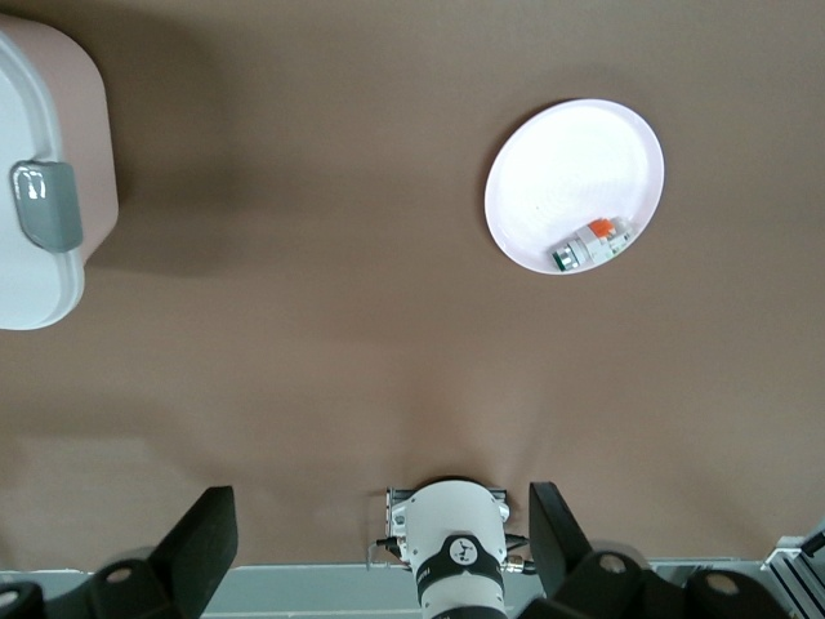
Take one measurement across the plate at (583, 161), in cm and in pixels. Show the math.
Actual size ~ 18.6 cm
Opposite edges: (507, 254), (643, 118)
Size in the image = sqrt((643 - 507)**2 + (254 - 118)**2) = 192 px
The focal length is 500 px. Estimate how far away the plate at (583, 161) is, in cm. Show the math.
Depth = focal length * actual size / size in the image = 500 * 18.6 / 192 = 48.4 cm
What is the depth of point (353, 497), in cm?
77.3
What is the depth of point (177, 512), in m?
0.77
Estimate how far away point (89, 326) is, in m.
0.58
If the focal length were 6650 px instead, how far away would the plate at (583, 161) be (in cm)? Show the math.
Depth = focal length * actual size / size in the image = 6650 * 18.6 / 192 = 644.2 cm
